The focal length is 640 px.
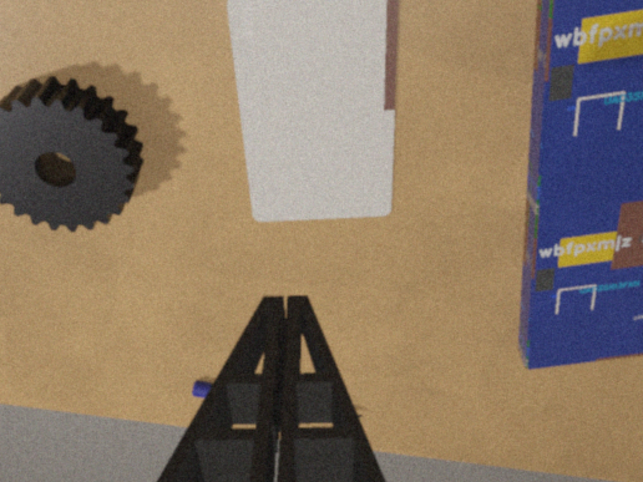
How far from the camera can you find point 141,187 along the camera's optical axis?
24.2 cm

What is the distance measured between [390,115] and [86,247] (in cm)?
13.1

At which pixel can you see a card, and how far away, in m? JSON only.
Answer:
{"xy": [317, 100], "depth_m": 0.222}

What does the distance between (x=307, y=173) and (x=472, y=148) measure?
0.062 meters

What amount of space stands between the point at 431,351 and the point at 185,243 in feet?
0.412

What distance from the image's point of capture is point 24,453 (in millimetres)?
1693

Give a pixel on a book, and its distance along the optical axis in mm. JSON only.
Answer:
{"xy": [627, 157], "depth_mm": 225}

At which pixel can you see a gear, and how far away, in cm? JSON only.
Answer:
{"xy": [65, 132], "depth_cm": 20.8}

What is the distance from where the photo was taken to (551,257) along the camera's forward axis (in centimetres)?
25.1

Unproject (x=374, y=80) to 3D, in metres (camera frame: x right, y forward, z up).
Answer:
(0.018, 0.218, 0.055)

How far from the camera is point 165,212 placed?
0.249m

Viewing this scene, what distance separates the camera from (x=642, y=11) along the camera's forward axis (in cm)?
19.5

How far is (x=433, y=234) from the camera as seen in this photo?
25.9 centimetres

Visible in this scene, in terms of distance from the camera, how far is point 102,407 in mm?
317

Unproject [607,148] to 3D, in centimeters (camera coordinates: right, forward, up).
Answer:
(10.0, 22.3, 3.2)

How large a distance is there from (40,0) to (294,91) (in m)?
0.084

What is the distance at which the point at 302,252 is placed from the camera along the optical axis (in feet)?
0.862
